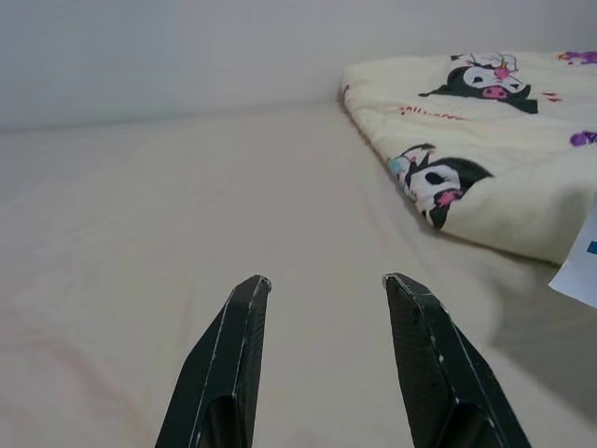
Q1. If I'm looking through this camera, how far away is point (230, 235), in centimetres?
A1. 49.9cm

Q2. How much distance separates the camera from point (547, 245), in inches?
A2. 15.9in

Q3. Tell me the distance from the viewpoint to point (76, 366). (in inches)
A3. 13.8in

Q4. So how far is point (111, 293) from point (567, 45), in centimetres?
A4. 110.7cm

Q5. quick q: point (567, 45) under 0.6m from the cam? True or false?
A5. false

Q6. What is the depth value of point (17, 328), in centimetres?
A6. 39.1cm

